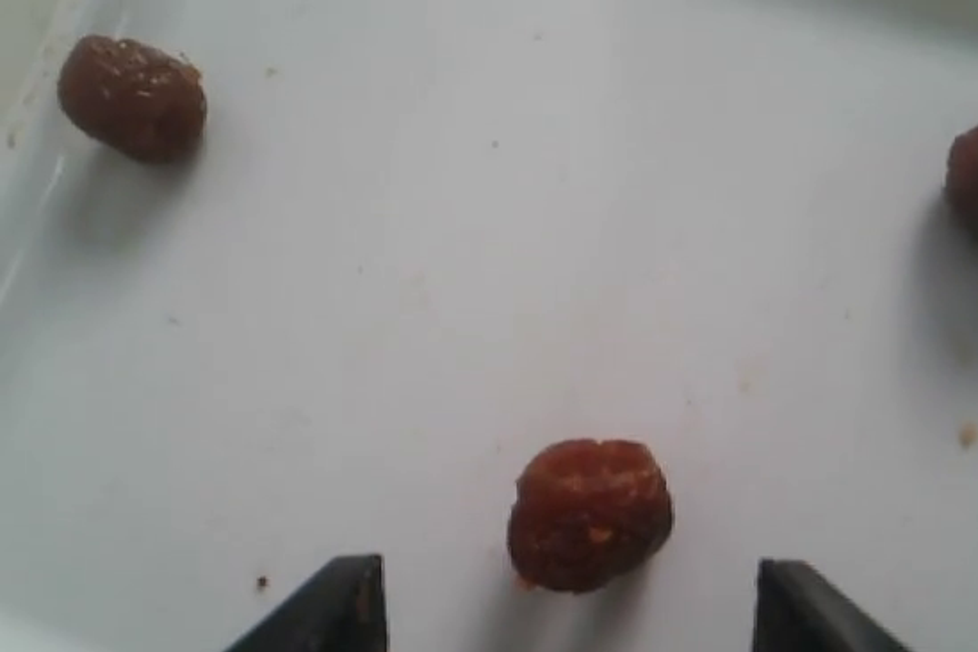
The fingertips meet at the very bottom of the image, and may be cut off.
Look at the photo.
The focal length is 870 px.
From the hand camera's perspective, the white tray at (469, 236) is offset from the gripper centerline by 40 millimetres up.
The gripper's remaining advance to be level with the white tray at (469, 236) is 66 millimetres.
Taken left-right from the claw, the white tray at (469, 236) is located 20 millimetres to the left.
